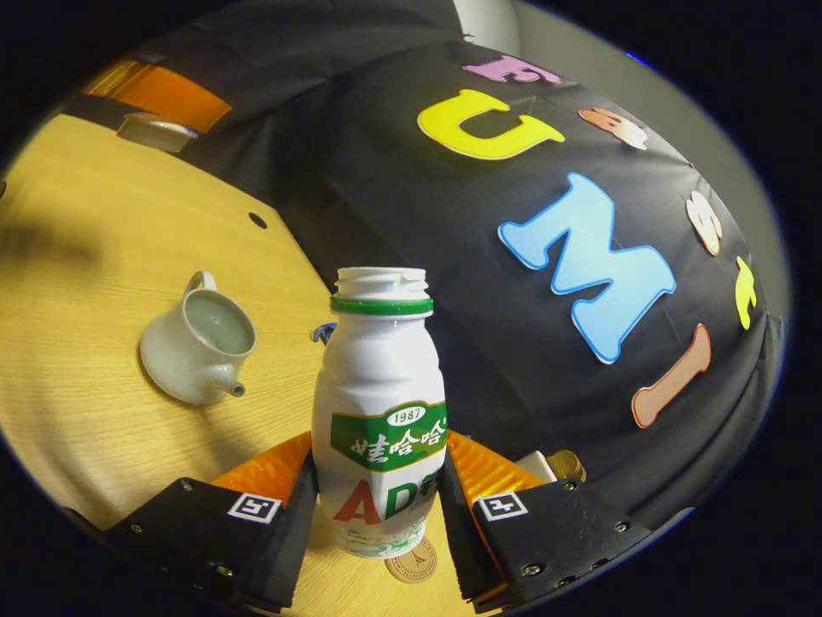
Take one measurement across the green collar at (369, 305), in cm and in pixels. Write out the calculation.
Real size ≈ 3.4 cm
Opposite edges: (330, 305), (432, 307)
Size in the image = √((432 − 330)² + (307 − 305)²) = 102 px
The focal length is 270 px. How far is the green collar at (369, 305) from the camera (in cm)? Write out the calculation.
Distance = focal length × real size / size in the image = 270 × 3.4 / 102 = 9.0 cm
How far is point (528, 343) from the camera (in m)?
0.44
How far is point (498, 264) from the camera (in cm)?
46.6
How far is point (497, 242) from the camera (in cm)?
46.7
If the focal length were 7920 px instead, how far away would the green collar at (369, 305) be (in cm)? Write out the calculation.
Distance = focal length × real size / size in the image = 7920 × 3.4 / 102 = 264.0 cm
